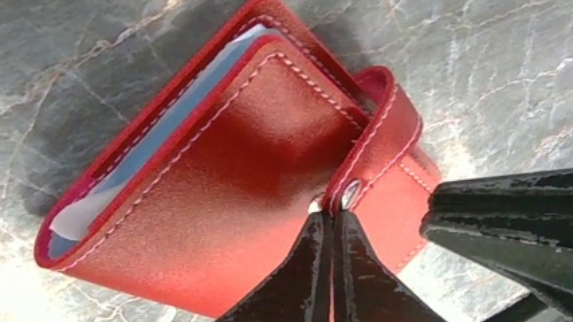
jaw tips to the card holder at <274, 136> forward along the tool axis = 7 mm.
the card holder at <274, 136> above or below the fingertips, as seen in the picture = Above.
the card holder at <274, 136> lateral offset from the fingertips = 13 mm left.
